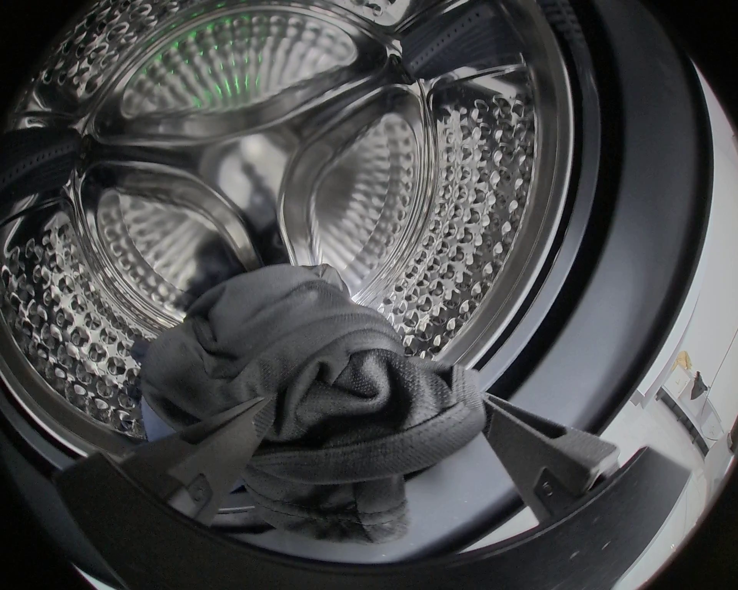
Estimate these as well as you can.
**Question:** Estimate the camera's range to the drum at (x=469, y=192).
**Answer:** Close to 21.9 centimetres.

**Question:** Which object, point (x=226, y=196) or point (x=403, y=186), has more distance to the camera?
**Answer:** Point (x=403, y=186).

**Question:** I'm trying to tell which is farther from the camera, point (x=212, y=196) or point (x=455, y=152).
**Answer:** Point (x=455, y=152), it's more distant.

**Question:** Going by depth from the camera, is point (x=396, y=274) the nearer one relative to point (x=336, y=132)?
**Answer:** No

**Question:** What depth would a depth sensor at the camera report for point (x=216, y=200)?
**Answer:** The depth is 16.5 centimetres.

